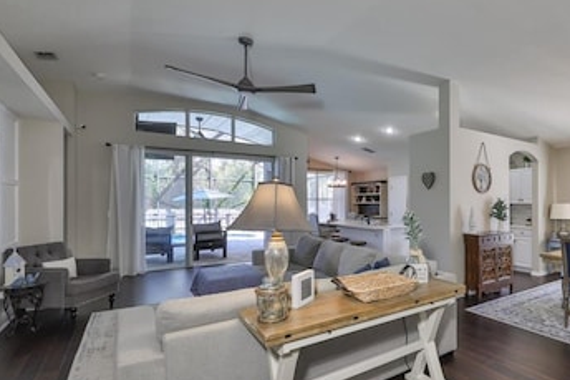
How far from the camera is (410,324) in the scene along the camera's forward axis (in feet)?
7.86

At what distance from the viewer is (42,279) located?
13.8ft

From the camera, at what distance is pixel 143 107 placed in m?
6.98

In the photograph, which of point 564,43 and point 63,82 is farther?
point 63,82

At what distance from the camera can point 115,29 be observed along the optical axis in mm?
4033

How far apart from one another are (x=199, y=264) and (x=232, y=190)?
5.16 feet

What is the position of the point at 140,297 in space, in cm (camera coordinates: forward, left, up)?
(519, 172, -143)

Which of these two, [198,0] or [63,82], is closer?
[198,0]

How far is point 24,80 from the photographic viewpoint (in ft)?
12.4

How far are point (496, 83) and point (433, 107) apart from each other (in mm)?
1485

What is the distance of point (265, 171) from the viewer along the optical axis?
312 inches

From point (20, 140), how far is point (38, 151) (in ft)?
0.67

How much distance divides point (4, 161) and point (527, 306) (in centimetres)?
602

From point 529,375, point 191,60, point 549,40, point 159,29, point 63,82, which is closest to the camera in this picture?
point 529,375

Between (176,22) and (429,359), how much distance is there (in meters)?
3.66

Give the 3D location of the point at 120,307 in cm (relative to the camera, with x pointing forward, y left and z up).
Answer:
(476, 178, -141)

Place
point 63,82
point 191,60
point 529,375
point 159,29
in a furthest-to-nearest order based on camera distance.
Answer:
1. point 63,82
2. point 191,60
3. point 159,29
4. point 529,375

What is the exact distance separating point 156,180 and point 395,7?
562 centimetres

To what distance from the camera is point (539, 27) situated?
2387mm

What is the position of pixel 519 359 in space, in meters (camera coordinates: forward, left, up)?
(2.36, -1.93, -1.40)

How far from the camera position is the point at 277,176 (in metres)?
7.75

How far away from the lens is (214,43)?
161 inches

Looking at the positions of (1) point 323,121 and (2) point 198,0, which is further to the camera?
(1) point 323,121
